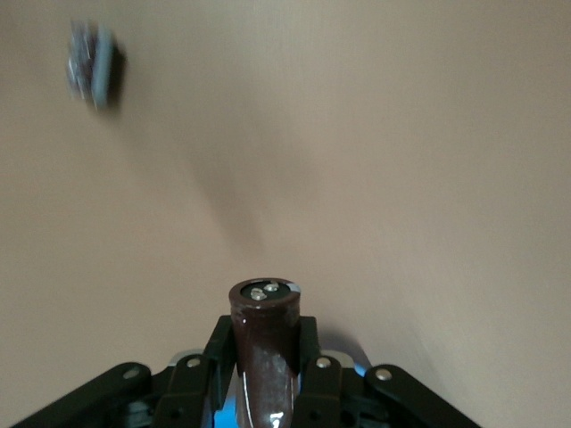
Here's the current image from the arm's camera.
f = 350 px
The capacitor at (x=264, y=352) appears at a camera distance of 135 millimetres.
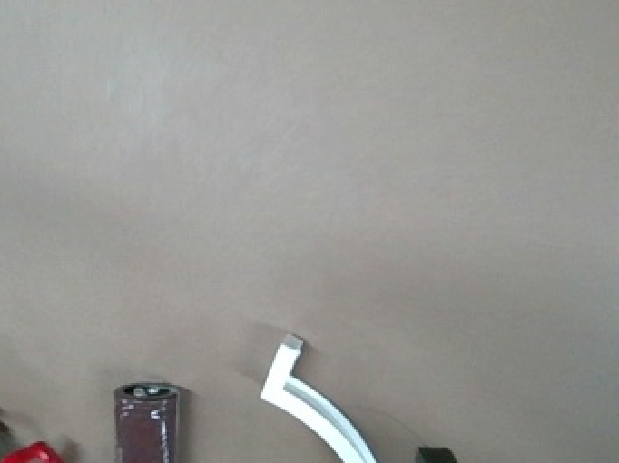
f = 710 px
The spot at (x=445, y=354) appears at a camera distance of 315 millimetres.
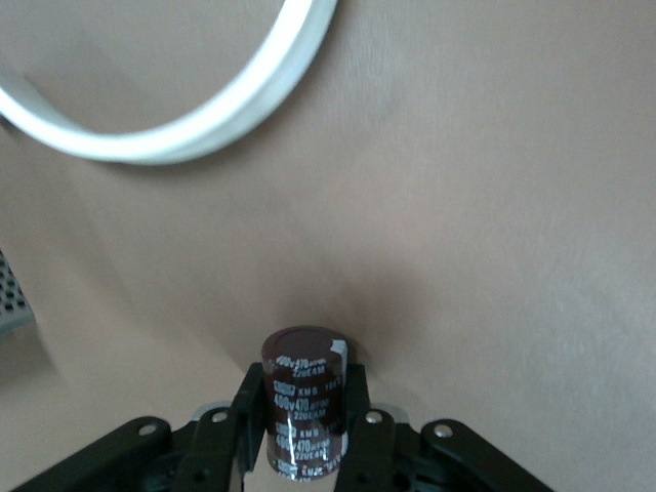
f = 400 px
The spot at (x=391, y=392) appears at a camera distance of 158 millimetres.
